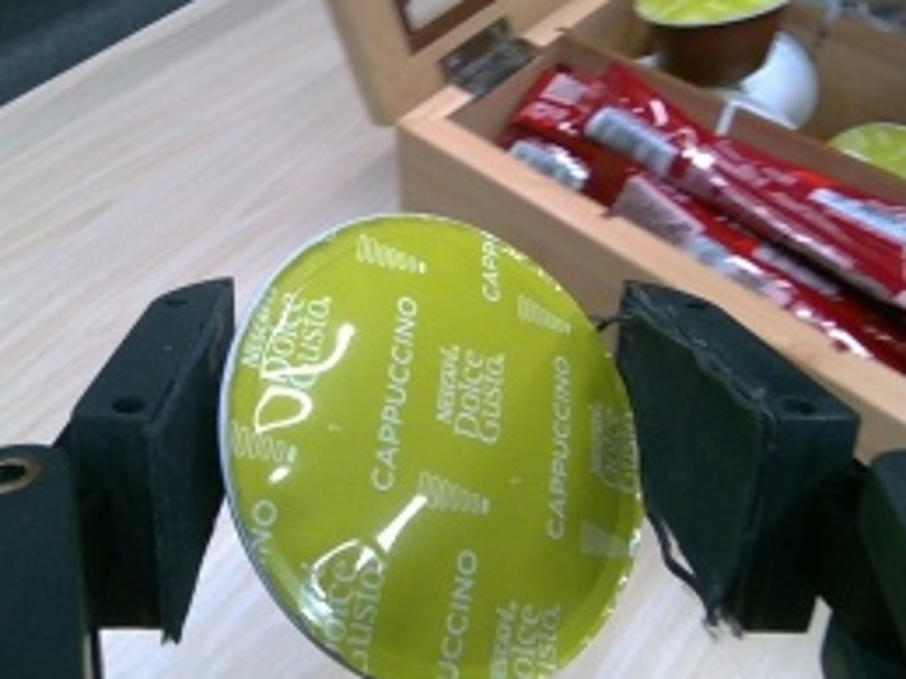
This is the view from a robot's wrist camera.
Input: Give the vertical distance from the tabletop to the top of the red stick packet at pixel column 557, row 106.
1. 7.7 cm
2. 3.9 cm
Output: 1. 7.7 cm
